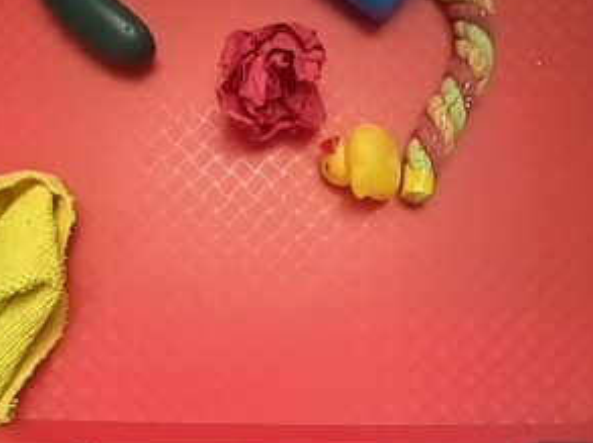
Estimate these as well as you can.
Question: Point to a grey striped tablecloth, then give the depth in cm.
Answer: I can't find the grey striped tablecloth in this picture.

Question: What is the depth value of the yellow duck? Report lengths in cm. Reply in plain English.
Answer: Depth: 27.9 centimeters.

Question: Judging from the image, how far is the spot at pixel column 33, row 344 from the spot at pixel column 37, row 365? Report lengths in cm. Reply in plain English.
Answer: Looks like 0.9 centimeters.

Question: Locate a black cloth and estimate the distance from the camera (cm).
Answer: This photo doesn't show any black cloth.

